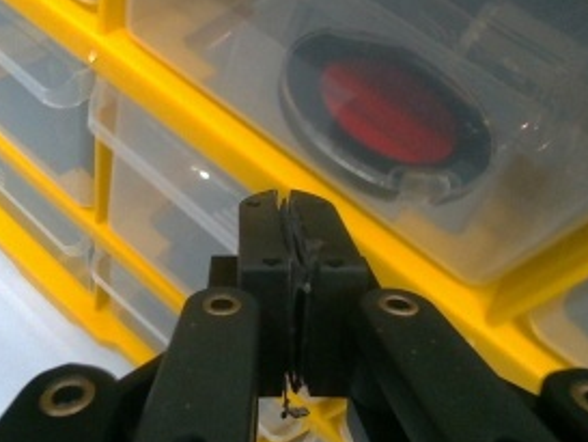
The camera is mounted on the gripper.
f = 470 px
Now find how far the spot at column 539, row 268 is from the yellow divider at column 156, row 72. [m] About 0.101 metres.
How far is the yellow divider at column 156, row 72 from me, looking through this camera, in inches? I'd say 4.8 inches.
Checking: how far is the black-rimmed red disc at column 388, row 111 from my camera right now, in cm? I'd estimate 10.1 centimetres.
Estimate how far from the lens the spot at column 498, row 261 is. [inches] About 4.2 inches from the camera.
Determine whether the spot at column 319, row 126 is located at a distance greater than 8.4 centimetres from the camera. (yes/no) Yes
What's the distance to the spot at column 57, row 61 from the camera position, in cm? Approximately 13.3 centimetres.
